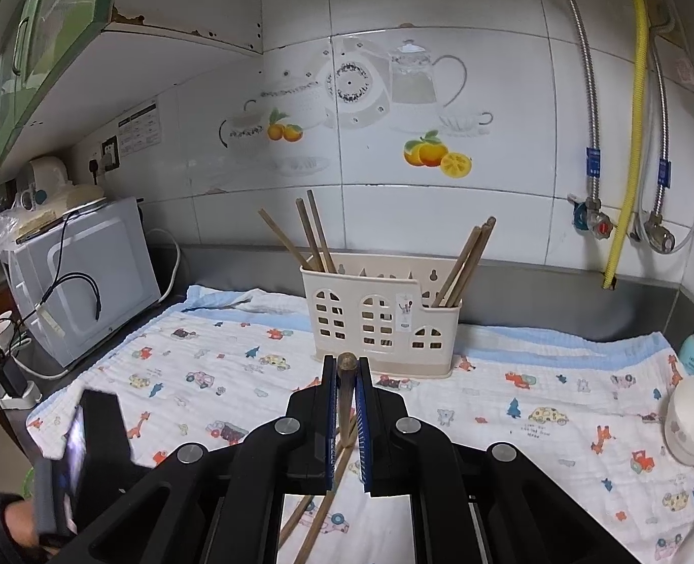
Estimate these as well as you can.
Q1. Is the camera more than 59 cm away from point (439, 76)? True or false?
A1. False.

